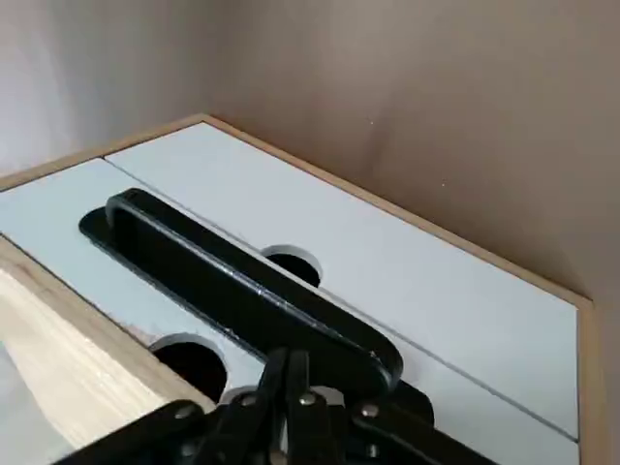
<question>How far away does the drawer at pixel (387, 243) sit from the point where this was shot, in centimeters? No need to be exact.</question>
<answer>25 cm</answer>
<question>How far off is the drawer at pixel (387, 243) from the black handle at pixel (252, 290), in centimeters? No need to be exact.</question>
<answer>12 cm</answer>
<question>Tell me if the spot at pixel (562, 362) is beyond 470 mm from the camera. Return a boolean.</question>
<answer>false</answer>
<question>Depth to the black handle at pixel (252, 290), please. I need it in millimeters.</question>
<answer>160 mm</answer>
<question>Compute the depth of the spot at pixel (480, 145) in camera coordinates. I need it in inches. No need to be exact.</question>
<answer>9 in</answer>
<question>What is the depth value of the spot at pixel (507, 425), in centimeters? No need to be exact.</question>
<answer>17 cm</answer>
